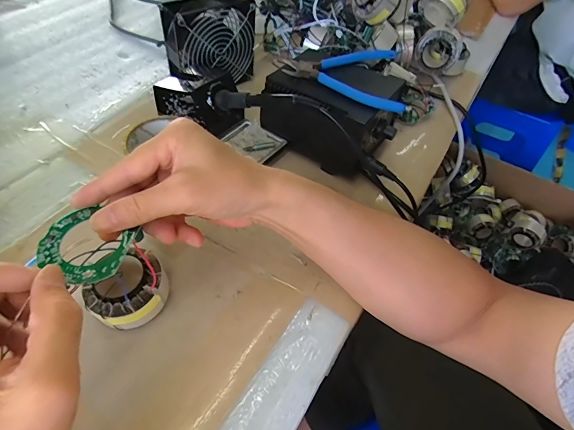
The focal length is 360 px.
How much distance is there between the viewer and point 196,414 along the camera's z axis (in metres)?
0.278

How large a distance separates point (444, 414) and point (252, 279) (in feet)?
1.137

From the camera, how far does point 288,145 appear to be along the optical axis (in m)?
0.463

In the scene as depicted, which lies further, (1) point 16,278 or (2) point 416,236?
(2) point 416,236

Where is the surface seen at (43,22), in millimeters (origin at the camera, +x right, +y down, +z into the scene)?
(-431, -340, 633)

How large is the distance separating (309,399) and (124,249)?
189 millimetres

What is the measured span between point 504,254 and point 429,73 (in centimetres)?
46.9

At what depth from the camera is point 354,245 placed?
30.1 cm

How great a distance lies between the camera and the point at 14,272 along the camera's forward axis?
18.8cm

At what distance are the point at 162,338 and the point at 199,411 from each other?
6.9cm

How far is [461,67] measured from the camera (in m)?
0.613

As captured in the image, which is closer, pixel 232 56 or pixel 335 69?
pixel 335 69

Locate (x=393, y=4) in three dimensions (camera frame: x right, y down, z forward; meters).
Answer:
(0.153, -0.303, 0.513)

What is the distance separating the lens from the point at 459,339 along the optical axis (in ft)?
1.087

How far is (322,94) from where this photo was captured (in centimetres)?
40.9

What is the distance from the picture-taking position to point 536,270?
645 mm

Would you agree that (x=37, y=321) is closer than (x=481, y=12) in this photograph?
Yes

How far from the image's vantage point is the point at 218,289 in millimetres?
340

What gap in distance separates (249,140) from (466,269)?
0.285 m

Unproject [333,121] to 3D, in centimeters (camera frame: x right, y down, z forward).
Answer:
(4.7, -9.4, 36.0)

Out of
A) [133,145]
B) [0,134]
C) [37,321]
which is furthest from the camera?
[0,134]

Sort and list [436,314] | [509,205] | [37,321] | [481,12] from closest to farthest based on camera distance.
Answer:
[37,321]
[436,314]
[481,12]
[509,205]

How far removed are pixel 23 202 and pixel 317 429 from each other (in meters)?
0.702
